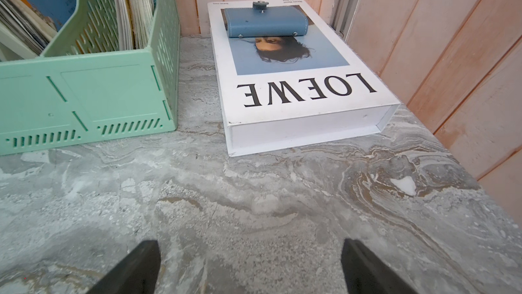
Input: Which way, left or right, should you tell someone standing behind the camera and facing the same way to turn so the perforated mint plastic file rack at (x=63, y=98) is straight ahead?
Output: left
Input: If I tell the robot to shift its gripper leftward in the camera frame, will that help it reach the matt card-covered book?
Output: no
